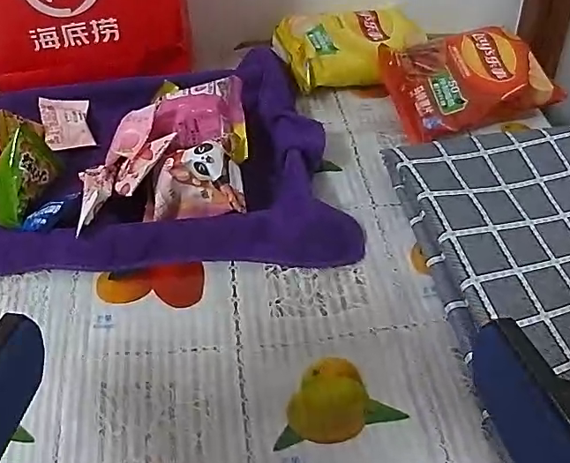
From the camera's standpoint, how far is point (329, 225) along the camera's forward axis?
1.351 ft

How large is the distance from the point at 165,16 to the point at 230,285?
0.279 metres

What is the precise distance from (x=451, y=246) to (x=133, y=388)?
0.801ft

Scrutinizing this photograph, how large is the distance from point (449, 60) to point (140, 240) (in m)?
0.346

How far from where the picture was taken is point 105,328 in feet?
1.237

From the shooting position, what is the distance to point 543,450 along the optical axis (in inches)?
3.25

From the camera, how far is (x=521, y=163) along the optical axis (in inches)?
17.92

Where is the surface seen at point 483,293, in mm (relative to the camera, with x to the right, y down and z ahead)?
(137, 45, 358)

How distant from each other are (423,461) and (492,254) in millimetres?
160

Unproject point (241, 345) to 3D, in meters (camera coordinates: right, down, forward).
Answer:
(-0.030, 0.080, 0.371)

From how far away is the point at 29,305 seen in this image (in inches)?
15.11

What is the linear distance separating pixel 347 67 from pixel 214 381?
353 millimetres

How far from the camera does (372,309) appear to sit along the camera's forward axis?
391mm

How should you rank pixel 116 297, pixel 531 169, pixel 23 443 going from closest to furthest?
pixel 23 443 < pixel 116 297 < pixel 531 169

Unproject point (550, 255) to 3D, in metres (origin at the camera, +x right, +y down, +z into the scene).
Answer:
(0.206, 0.023, 0.386)

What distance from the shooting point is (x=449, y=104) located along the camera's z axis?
19.63 inches

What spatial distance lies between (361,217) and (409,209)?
4.1 cm

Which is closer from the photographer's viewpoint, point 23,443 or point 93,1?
point 23,443

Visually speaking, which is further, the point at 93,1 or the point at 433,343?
the point at 93,1

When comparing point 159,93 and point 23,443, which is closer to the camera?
point 23,443

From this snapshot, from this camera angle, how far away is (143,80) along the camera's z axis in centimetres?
52.5

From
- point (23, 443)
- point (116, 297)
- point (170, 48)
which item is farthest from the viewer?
point (170, 48)

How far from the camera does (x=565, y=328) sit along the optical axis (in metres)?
0.339
